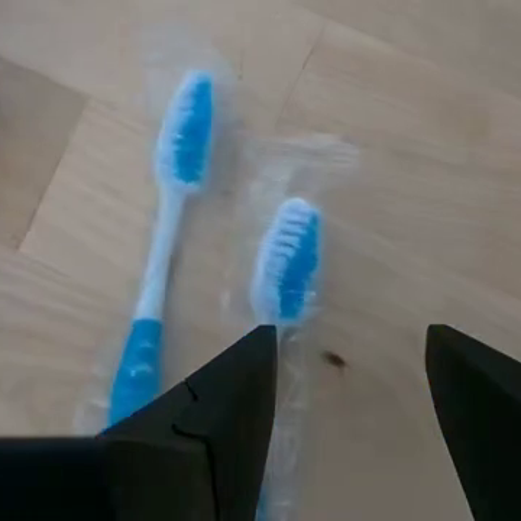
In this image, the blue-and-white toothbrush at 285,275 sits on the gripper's left.
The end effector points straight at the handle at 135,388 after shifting 55 mm left and 17 mm down.
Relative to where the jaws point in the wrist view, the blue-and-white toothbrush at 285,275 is 10 mm up.
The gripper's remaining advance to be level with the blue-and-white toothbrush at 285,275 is 15 mm.
